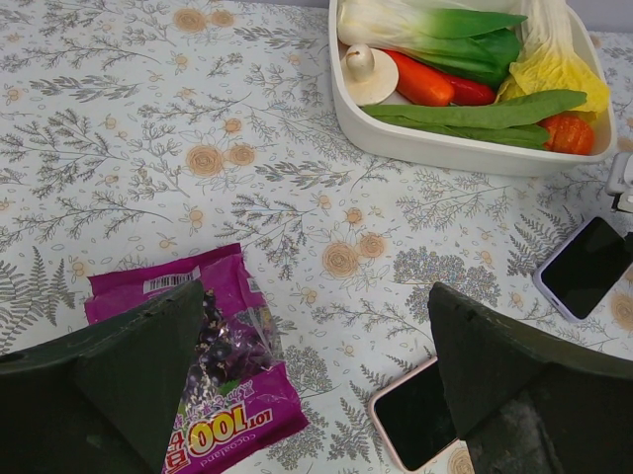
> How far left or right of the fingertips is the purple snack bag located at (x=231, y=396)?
left: 6.0 cm
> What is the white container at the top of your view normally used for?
Holding or storing things
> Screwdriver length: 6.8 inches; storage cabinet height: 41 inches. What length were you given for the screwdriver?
6.8 inches
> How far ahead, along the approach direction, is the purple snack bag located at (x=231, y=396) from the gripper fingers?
1.2 cm
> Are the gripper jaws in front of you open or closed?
Open
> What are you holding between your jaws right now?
I'm not holding anything; there is nothing gripped between my jaws.
